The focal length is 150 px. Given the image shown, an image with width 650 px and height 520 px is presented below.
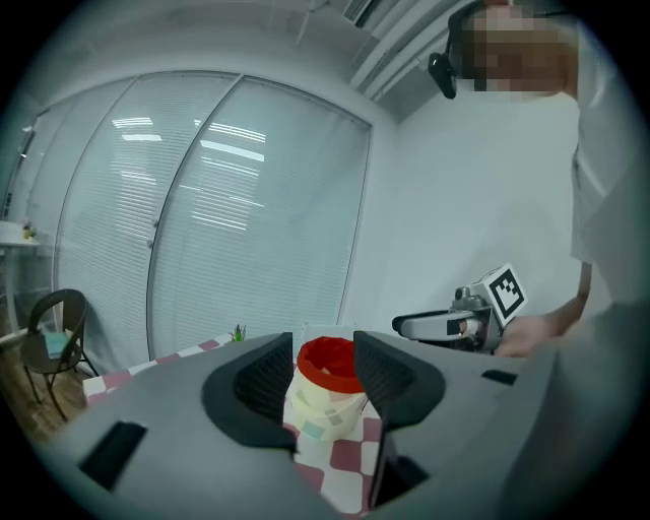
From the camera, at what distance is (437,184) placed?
0.75 metres

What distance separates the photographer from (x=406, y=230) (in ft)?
2.98

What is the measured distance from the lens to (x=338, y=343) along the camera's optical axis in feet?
1.31

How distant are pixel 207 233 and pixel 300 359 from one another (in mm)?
730

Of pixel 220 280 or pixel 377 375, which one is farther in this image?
pixel 220 280

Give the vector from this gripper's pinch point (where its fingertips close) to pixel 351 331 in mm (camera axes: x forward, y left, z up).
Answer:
(774, -151, -394)

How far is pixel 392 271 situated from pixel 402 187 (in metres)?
0.63

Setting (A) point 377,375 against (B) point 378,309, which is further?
(B) point 378,309

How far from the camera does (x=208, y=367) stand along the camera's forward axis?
0.06m

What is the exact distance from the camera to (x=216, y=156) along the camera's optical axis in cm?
65.0

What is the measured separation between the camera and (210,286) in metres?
0.65

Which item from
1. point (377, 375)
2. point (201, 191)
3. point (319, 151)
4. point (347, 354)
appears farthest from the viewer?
point (319, 151)

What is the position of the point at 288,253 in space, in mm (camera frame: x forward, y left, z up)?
(801, 198, 31)

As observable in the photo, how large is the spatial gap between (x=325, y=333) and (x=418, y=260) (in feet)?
2.19

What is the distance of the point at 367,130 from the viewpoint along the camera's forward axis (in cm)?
105.4

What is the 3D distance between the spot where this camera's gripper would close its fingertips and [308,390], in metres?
0.25

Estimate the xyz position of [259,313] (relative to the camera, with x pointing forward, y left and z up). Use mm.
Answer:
(735, 346, -282)

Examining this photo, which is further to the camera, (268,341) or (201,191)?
(201,191)

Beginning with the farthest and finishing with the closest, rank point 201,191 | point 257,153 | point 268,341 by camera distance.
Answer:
point 257,153 → point 201,191 → point 268,341

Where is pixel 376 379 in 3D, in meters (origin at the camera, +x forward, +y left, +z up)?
(0.077, -0.031, -0.074)

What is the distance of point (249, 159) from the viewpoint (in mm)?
720

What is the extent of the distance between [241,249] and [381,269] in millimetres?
847

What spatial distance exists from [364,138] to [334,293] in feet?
3.98

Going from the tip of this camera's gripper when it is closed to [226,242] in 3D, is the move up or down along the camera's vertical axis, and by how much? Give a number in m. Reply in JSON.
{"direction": "up", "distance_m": 0.138}

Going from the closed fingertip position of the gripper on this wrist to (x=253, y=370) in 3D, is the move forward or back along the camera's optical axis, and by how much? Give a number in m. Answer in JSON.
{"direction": "back", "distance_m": 0.041}

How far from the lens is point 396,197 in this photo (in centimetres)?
104.3

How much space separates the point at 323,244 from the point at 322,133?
0.79 m
